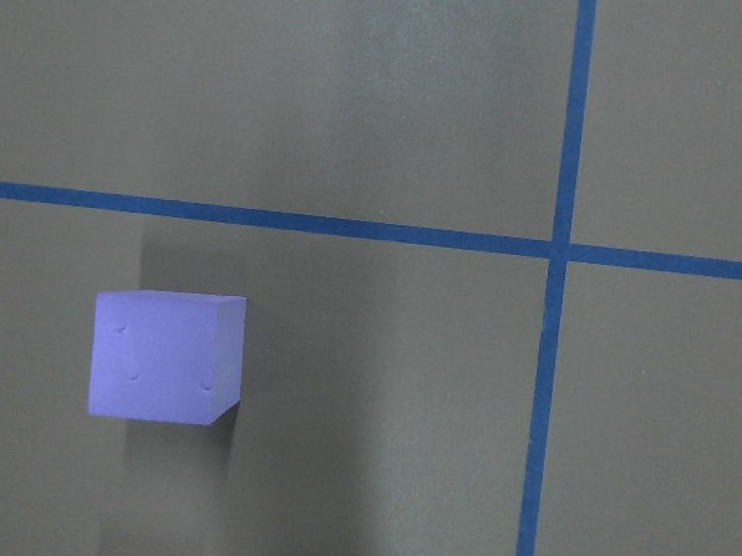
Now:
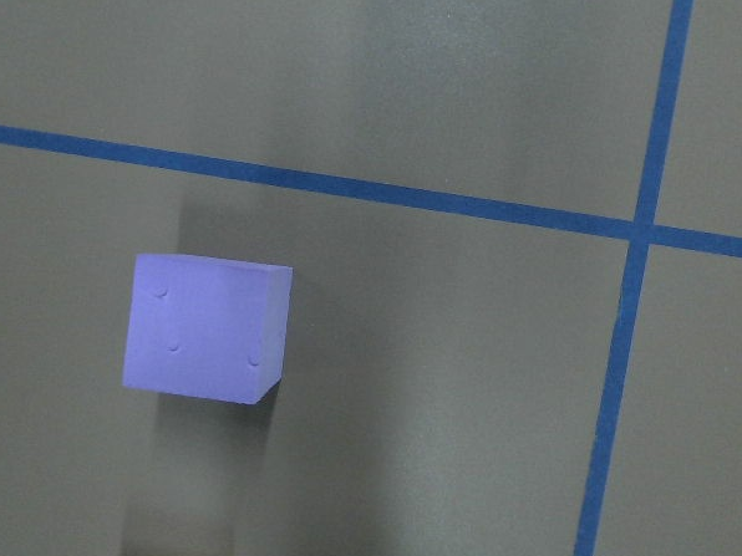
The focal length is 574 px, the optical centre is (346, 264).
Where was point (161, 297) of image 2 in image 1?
[120, 331]
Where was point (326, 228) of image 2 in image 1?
[276, 259]
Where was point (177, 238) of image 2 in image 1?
[138, 275]
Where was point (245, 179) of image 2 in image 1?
[200, 218]
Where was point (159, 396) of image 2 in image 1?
[126, 420]
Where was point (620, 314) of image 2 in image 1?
[545, 325]
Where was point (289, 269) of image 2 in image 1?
[242, 299]
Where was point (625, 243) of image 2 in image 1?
[545, 261]
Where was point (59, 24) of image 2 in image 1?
[23, 84]
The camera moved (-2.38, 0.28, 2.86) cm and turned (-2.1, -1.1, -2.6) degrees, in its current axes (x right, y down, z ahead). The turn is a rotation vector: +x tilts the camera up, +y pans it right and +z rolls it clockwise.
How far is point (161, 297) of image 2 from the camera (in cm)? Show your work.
Same point in image 1: (120, 331)
Lens distortion: small
With the camera's turn undone = (120, 331) rotated by (2.1, 1.1, 2.6) degrees = (131, 299)
Parallax in x = 131 - 161 = -30 px
Pixels from centre = 131 - 346 = -215 px
Depth = (focal length * move right - pixels from centre * move ahead) / parallax = (574 * (-2.38) - (-215) * 2.86) / (-30) = (-1366.12 - (-614.9)) / (-30) = -751.22 / (-30) = 25.0 cm
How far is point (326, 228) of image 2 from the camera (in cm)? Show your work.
Same point in image 1: (276, 259)
Lens distortion: small
With the camera's turn undone = (276, 259) rotated by (2.1, 1.1, 2.6) degrees = (288, 235)
Parallax in x = 288 - 326 = -38 px
Pixels from centre = 288 - 346 = -58 px
Depth = (focal length * move right - pixels from centre * move ahead) / parallax = (574 * (-2.38) - (-58) * 2.86) / (-38) = (-1366.12 - (-165.88)) / (-38) = -1200.24 / (-38) = 31.6 cm
